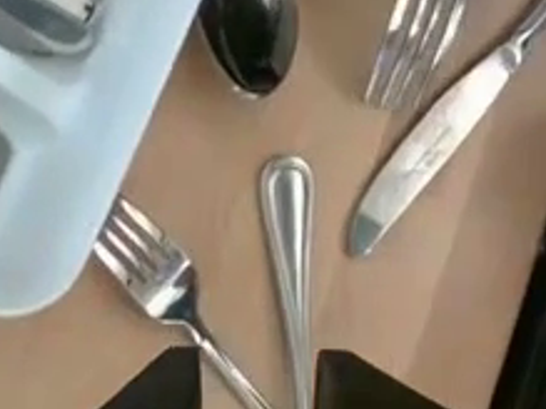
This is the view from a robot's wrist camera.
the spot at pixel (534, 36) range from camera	34.5 cm
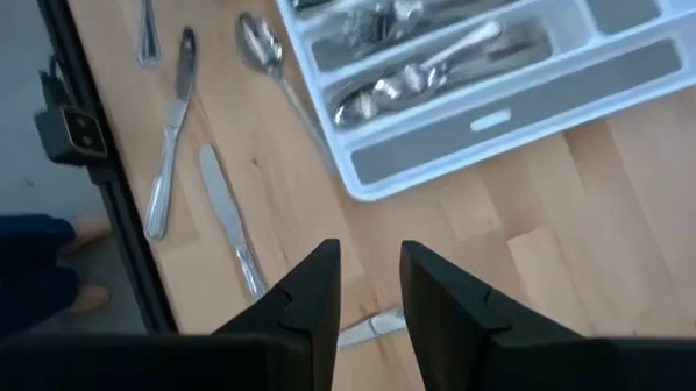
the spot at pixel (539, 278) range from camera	37.4 cm
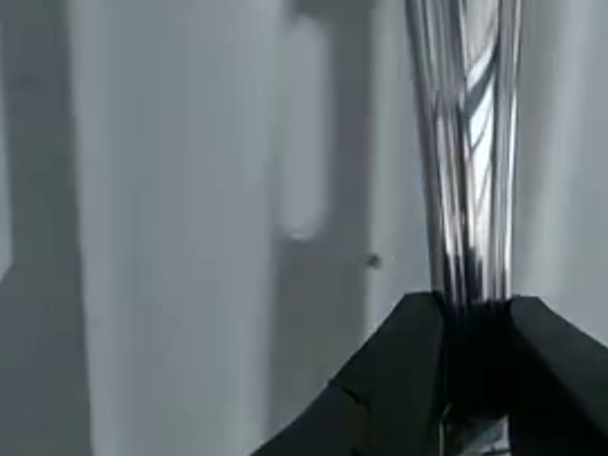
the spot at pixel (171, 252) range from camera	12.4 cm
